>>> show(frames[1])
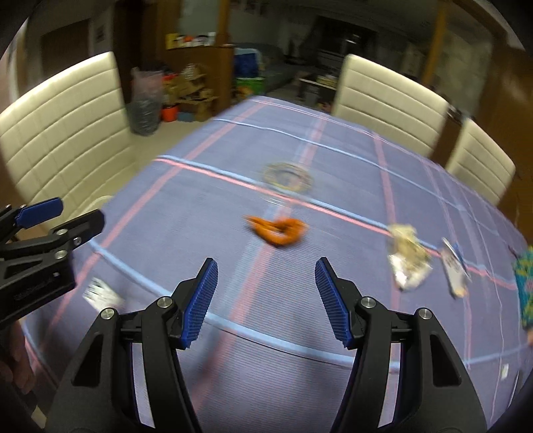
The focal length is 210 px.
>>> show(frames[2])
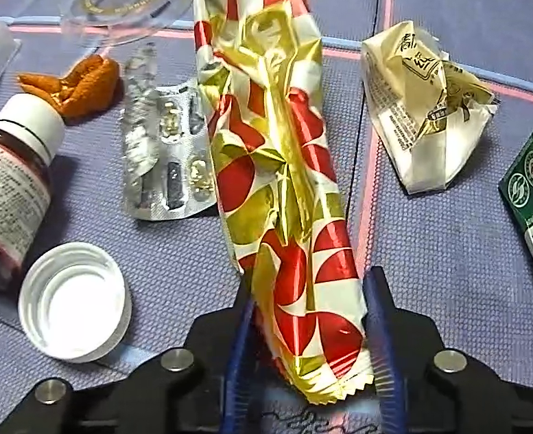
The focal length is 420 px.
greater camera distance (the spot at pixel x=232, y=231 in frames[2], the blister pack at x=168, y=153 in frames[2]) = blister pack at x=168, y=153 in frames[2]
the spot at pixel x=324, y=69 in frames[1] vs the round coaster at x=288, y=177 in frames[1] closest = round coaster at x=288, y=177 in frames[1]
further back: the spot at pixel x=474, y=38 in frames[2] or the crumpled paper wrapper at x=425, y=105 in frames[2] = spot at pixel x=474, y=38 in frames[2]
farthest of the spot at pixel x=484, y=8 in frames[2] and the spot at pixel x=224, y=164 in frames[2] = spot at pixel x=484, y=8 in frames[2]
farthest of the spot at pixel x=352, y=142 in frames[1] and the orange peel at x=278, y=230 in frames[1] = spot at pixel x=352, y=142 in frames[1]
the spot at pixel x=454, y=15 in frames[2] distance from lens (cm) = 22.7
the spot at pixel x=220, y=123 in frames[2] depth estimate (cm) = 13.3
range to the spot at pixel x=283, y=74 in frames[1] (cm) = 323.6
